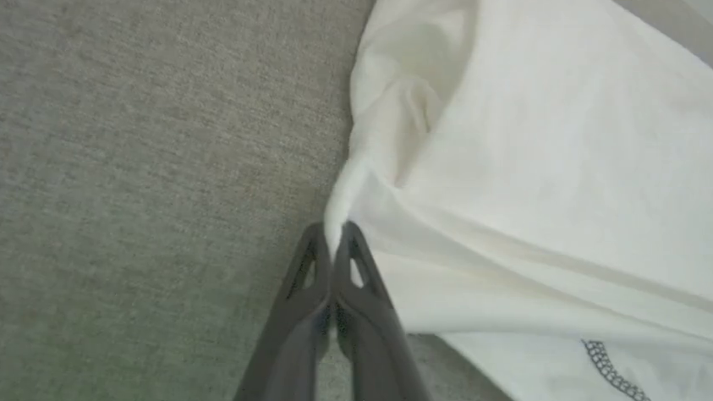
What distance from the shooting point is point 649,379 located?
0.610 ft

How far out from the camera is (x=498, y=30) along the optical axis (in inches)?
7.03

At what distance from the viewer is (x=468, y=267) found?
0.143 meters

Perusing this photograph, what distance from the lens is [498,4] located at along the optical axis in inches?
7.19

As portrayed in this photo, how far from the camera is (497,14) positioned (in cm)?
18.0

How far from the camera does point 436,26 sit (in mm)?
175
